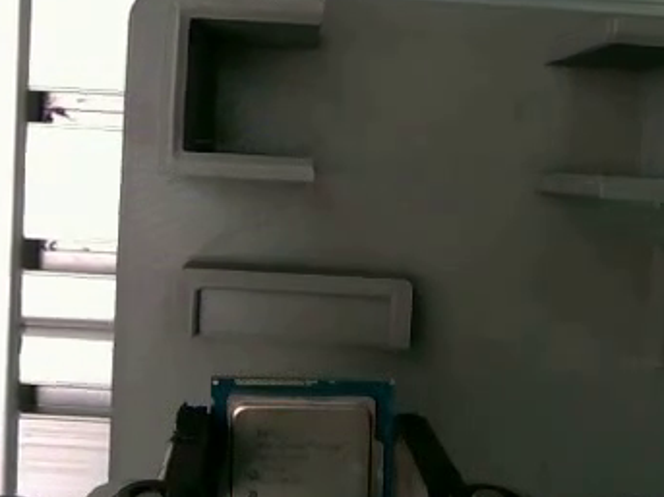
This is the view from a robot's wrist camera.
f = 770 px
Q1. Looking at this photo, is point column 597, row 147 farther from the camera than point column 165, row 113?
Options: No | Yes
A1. Yes

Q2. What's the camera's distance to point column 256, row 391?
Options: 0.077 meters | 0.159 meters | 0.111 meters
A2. 0.159 meters

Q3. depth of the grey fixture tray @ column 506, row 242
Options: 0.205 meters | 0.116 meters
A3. 0.205 meters

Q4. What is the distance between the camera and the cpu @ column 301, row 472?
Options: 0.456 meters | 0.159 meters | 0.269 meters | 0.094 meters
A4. 0.159 meters

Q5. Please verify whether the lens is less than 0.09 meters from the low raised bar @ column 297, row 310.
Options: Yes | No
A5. No

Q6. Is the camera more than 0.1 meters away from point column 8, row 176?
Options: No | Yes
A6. Yes

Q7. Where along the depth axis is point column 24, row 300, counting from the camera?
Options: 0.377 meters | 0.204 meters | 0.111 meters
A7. 0.204 meters

